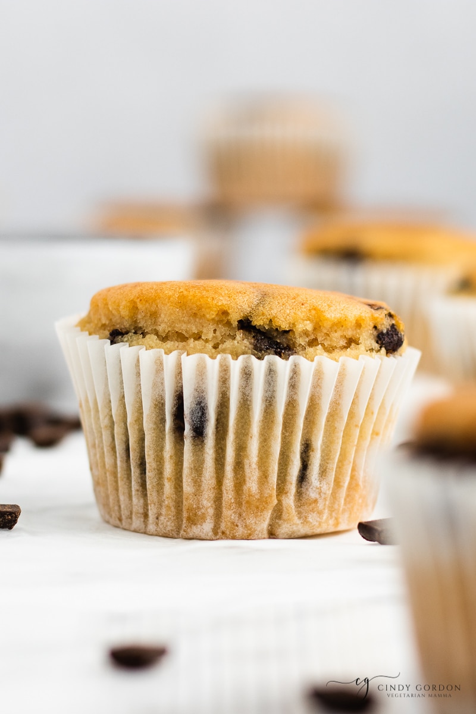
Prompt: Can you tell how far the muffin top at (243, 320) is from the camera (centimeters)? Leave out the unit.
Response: 24.8

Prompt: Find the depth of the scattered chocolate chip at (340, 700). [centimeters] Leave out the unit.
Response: 18.5

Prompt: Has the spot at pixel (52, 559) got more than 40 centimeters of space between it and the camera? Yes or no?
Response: no

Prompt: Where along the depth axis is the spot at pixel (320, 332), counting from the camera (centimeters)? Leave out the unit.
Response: 25.1

